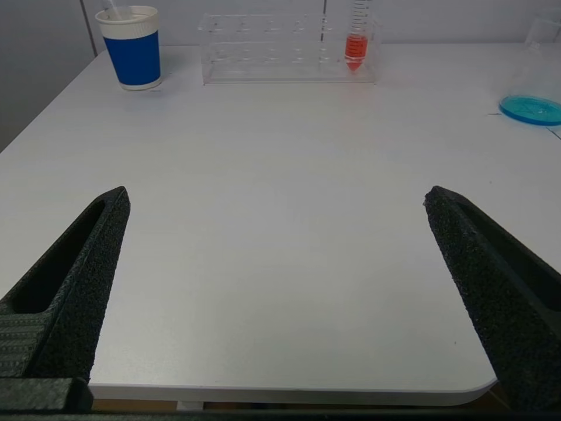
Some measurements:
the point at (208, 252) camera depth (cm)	28.2
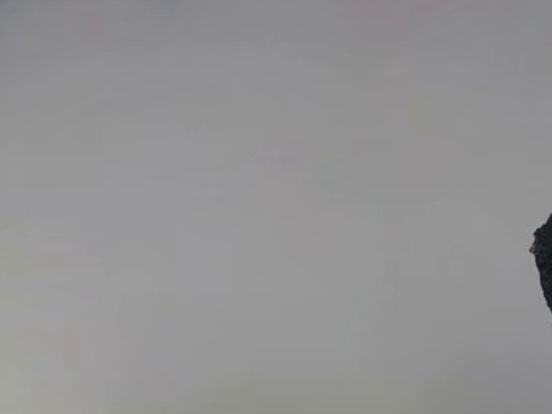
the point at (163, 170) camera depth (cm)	34.6
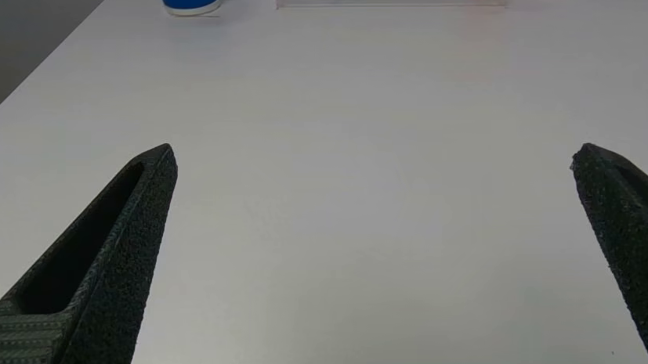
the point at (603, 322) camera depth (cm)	23.5
